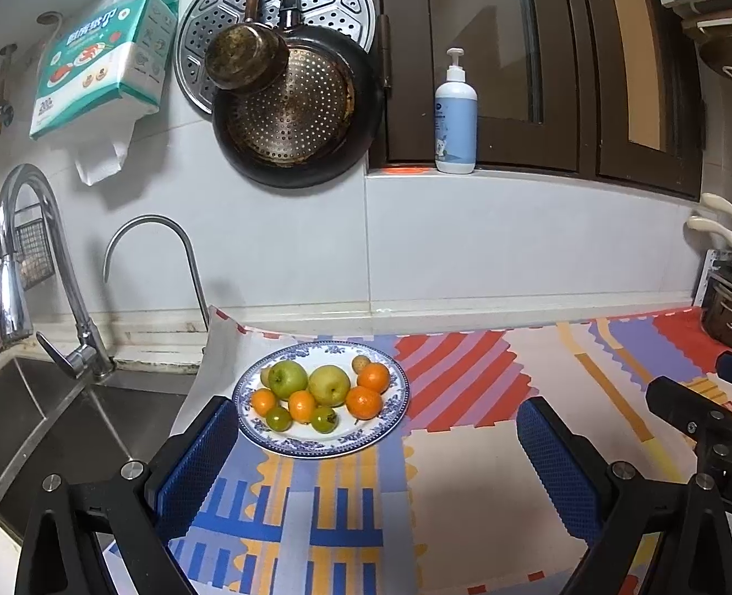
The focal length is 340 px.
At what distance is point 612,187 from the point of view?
45.5 cm

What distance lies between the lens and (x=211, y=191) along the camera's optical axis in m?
0.45

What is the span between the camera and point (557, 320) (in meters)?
0.51

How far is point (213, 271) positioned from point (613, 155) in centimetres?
73.8

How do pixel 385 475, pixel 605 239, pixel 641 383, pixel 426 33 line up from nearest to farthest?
pixel 385 475 → pixel 641 383 → pixel 426 33 → pixel 605 239

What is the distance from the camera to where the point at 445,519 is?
0.807 ft

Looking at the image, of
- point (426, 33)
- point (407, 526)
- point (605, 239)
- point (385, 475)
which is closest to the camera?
point (407, 526)

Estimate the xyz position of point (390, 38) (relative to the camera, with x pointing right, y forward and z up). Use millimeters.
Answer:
(34, 409, 400)

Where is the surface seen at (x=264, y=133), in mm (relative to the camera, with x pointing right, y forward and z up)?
(-129, 376, 205)

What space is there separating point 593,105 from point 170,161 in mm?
716

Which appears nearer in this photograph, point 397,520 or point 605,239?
point 397,520

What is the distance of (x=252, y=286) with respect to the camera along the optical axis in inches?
20.18

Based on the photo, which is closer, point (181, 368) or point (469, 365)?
point (469, 365)

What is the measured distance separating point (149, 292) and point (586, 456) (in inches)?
25.06

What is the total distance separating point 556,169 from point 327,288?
44.0 centimetres

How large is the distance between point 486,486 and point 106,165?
639mm

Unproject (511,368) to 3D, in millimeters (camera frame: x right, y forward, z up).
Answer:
(205, 442, -101)

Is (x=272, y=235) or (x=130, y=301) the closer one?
(x=272, y=235)

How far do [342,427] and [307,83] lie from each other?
0.41 meters

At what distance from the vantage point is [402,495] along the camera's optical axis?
27.5 cm

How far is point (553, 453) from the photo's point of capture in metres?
0.08

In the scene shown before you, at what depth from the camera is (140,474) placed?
6.1 cm

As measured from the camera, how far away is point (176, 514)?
2.41 inches
